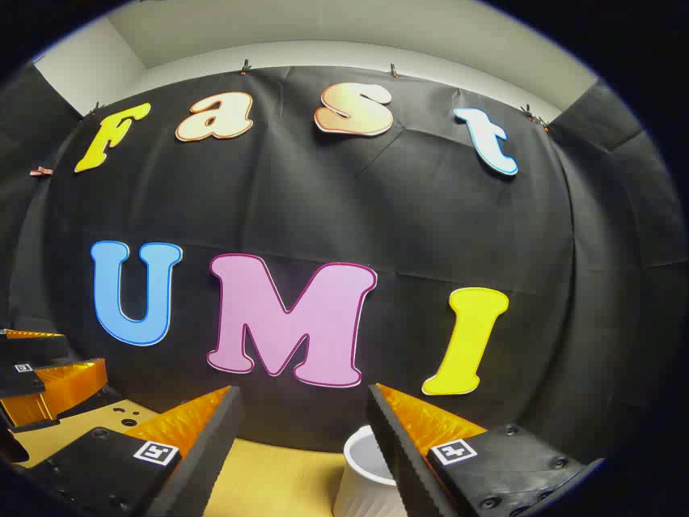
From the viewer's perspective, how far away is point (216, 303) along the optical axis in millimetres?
544

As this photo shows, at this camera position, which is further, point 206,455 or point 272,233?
point 272,233

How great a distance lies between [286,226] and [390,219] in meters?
0.24

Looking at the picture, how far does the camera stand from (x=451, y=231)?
59.9cm

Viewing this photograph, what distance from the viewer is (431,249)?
59.1 centimetres

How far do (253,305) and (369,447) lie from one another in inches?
17.42

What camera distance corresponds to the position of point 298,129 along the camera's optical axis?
59.3 cm

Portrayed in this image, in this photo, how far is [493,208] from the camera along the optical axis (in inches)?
24.31

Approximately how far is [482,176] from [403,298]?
1.473ft

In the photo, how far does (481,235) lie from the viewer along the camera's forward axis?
0.61m

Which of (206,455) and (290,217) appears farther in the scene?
(290,217)

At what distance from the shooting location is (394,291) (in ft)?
1.89

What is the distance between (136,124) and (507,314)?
4.435 feet

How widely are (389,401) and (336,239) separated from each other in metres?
0.48

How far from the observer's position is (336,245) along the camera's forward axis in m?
0.57

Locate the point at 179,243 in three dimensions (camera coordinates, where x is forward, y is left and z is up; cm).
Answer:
(54.7, 40.6, 4.8)

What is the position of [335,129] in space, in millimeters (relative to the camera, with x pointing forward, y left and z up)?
(594, 11, 377)

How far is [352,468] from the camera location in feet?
1.00

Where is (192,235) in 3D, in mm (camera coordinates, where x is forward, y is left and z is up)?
(554, 368, 70)

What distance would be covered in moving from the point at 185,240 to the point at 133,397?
24.03 inches

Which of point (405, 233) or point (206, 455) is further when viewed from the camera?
point (405, 233)
